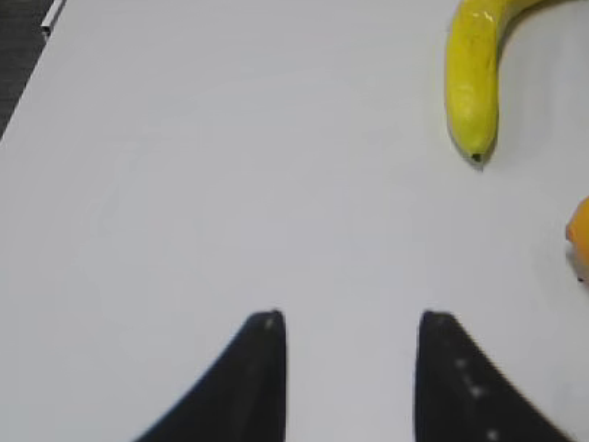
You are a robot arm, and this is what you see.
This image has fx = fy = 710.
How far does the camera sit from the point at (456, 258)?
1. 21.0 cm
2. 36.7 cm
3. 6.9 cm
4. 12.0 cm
2.

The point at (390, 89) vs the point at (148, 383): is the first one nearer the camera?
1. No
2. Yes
1.

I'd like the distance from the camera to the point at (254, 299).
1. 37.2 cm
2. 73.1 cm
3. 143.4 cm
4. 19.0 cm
1.

